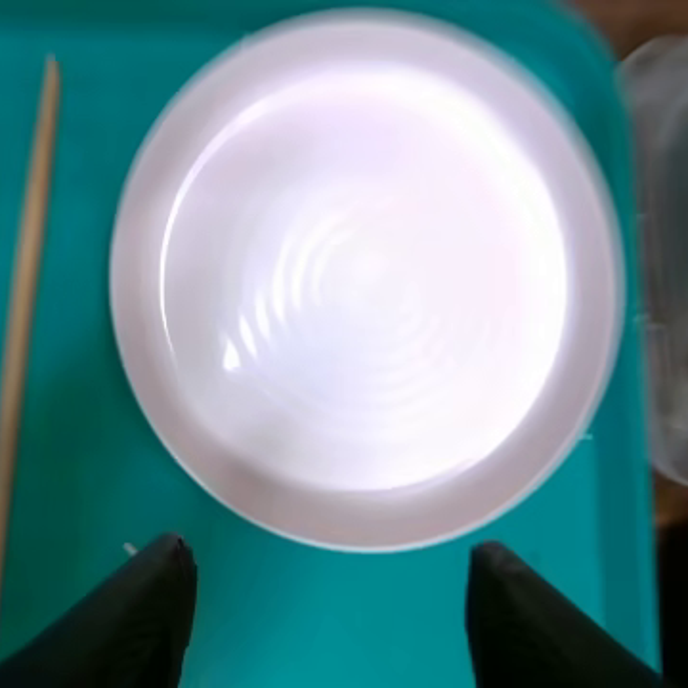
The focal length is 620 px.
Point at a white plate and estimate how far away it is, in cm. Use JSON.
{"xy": [365, 297], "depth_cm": 23.0}
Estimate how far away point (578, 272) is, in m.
0.241
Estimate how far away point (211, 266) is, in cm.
21.4
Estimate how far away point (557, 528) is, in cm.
25.7
